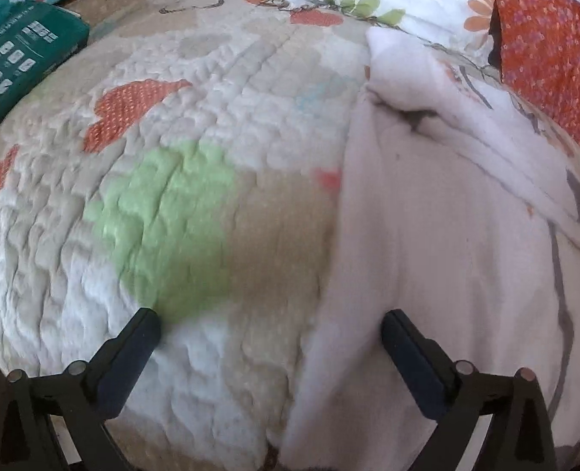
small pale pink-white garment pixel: (437, 247)
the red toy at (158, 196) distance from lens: No red toy visible.
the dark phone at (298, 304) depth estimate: Not in the image.
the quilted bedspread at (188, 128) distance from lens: 14.9 cm.
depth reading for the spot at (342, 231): 12.9 cm.
